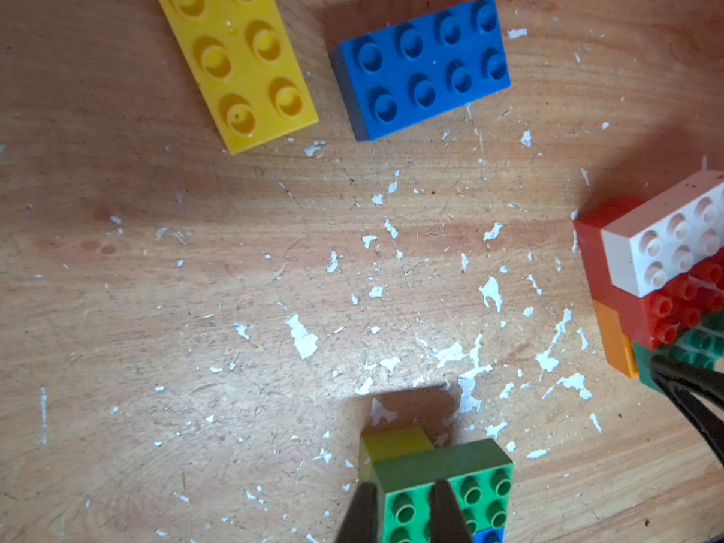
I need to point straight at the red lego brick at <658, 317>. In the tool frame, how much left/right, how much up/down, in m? right by 0.127 m, down by 0.020 m
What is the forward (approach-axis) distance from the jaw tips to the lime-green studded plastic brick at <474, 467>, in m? 0.063 m
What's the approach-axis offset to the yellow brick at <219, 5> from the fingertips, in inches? 3.1 in
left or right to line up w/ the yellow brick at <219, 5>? left
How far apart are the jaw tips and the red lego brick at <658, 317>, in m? 0.169 m
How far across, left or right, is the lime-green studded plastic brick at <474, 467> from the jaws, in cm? right by 3.2 cm
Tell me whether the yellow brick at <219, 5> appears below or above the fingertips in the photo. above
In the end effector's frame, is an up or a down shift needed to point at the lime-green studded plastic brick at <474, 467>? down
